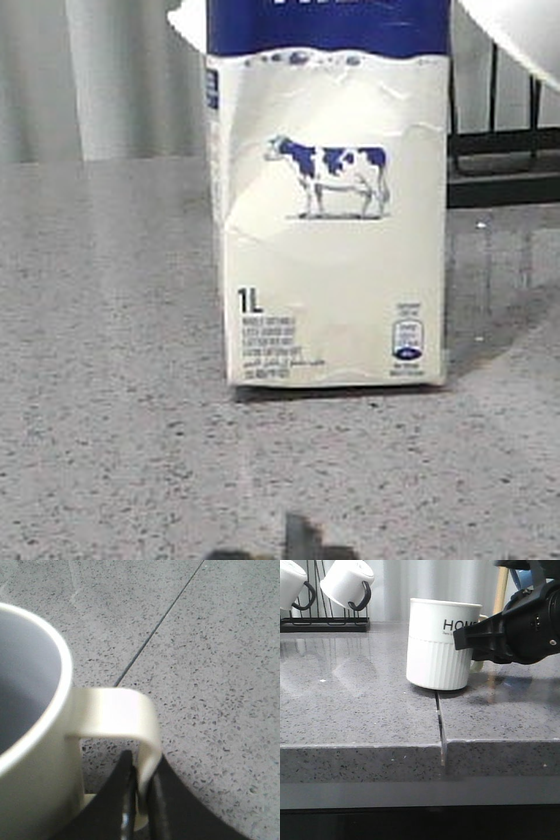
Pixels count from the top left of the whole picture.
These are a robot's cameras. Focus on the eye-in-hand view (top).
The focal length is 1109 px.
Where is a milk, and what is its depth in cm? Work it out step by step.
Pixel: (332, 144)
Edge pixels: (209, 129), (445, 129)
Size in pixels = 445 − 209 = 236 px
Real size ≈ 7.3 cm
Distance from the camera = focal length × real size / size in pixels = 1109 × 7.3 / 236 = 34.3 cm
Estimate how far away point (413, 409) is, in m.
0.370
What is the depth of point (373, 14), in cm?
33.2
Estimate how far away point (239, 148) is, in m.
0.348
